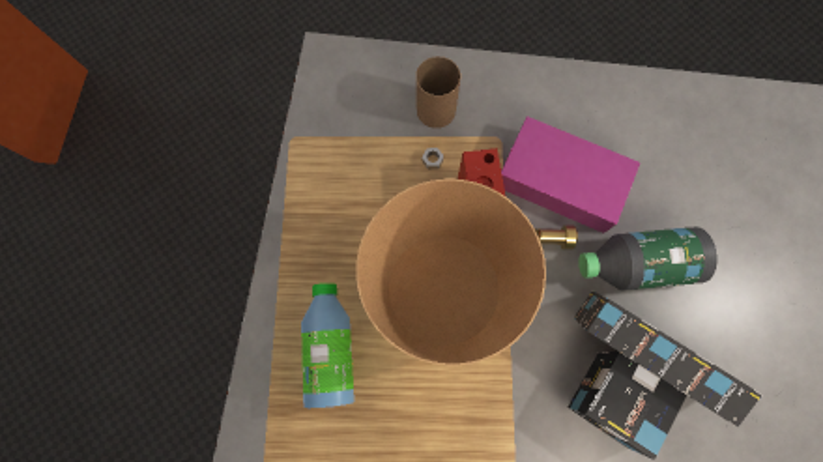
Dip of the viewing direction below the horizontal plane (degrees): 74 degrees
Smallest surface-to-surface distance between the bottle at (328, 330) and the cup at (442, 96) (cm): 25.4 cm
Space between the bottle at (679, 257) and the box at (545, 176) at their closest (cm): 1.1 cm
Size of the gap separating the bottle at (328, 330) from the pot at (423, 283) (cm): 4.0 cm
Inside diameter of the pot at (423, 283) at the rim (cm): 17.9 cm
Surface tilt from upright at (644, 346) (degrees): 73 degrees
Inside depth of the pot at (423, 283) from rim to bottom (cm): 14.0 cm
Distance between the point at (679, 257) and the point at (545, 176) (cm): 17.9 cm
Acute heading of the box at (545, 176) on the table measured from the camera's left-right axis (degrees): 25 degrees
